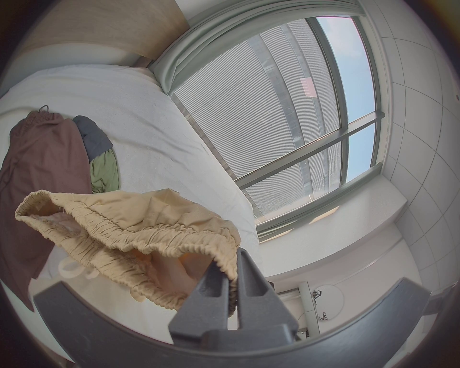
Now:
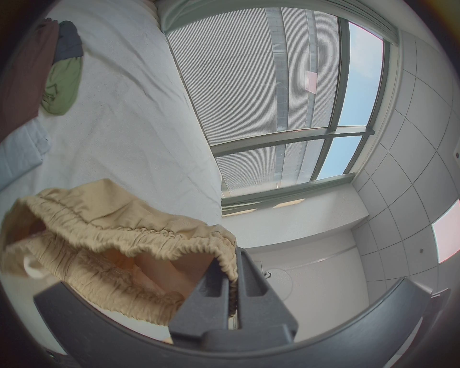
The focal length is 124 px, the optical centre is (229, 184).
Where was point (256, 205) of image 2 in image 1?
[293, 224]
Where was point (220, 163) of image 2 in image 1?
[250, 191]
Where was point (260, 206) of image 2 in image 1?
[296, 225]
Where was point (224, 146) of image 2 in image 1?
[248, 177]
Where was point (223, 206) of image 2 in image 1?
[259, 233]
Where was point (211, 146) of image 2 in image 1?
[238, 179]
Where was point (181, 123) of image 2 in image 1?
[206, 172]
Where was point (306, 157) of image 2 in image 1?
[329, 164]
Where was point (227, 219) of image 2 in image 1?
[265, 245]
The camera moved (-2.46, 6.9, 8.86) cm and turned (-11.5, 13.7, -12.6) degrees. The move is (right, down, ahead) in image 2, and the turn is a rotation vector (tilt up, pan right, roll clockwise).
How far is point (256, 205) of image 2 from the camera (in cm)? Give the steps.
Match in image 1: (293, 224)
Lens distortion: too large to triangulate
Estimated depth ≈ 214.4 cm
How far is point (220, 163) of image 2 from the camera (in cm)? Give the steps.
Match in image 1: (250, 191)
Lens distortion: small
Corrected for the turn = (250, 191) rotated by (11.5, -13.7, 12.6) degrees = (221, 167)
Shift in y = 167 - 163 = 4 px, too small to triangulate
Estimated depth ≈ 163.5 cm
